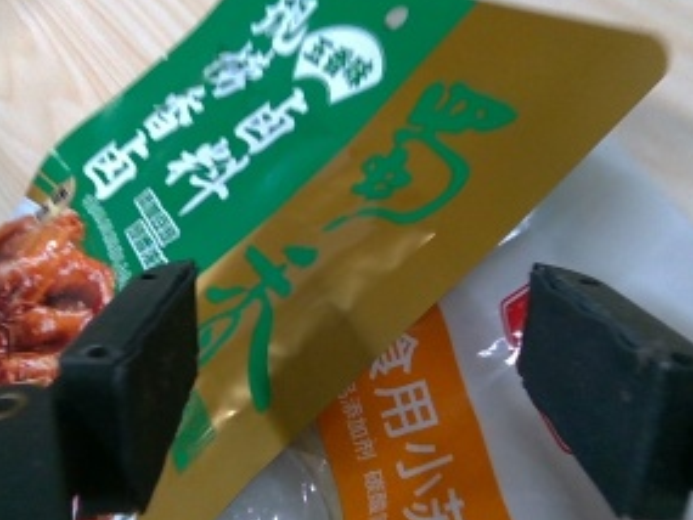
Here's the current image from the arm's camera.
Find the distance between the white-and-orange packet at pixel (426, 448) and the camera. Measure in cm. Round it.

12

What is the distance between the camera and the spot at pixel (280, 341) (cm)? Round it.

12

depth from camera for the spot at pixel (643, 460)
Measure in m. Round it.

0.07

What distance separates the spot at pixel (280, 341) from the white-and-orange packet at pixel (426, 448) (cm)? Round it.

4

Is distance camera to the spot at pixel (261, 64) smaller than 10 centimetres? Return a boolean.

false

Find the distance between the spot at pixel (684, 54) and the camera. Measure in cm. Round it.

16

